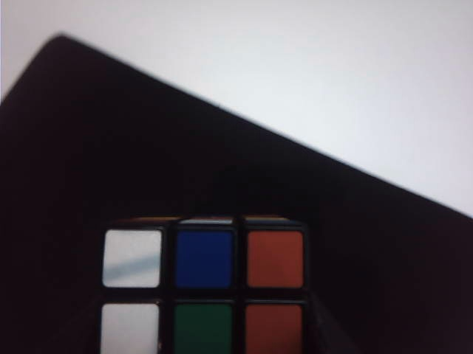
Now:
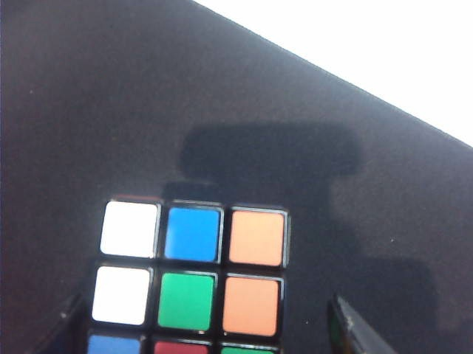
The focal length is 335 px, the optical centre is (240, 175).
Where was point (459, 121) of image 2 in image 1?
[357, 159]
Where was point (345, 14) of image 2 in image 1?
[277, 92]
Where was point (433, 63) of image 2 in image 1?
[337, 121]
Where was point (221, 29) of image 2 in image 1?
[194, 106]
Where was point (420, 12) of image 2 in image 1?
[327, 88]
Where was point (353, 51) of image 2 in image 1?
[284, 116]
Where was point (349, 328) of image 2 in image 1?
on the gripper
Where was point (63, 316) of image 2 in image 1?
on the gripper
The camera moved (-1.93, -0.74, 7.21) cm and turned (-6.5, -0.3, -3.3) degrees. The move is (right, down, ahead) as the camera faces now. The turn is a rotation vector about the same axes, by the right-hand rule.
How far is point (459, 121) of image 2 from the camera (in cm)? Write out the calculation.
Match in image 1: (357, 159)
Lens distortion: small
Without the rotation = (357, 159) rotated by (6.5, 0.3, 3.3) degrees = (362, 127)
Parallax in x = 362 - 459 = -97 px
Pixels from centre = 362 - 240 = 122 px
Depth = (focal length * move right - pixels from centre * move ahead) / parallax = (335 * (-1.93) - 122 * 7.21) / (-97) = (-646.55 - 879.62) / (-97) = -1526.17 / (-97) = 15.7 cm
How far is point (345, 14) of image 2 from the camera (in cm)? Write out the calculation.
Match in image 1: (277, 92)
Lens distortion: small
Without the rotation = (277, 92) rotated by (6.5, 0.3, 3.3) degrees = (286, 53)
Parallax in x = 286 - 345 = -59 px
Pixels from centre = 286 - 240 = 46 px
Depth = (focal length * move right - pixels from centre * move ahead) / parallax = (335 * (-1.93) - 46 * 7.21) / (-59) = (-646.55 - 331.66) / (-59) = -978.21 / (-59) = 16.6 cm
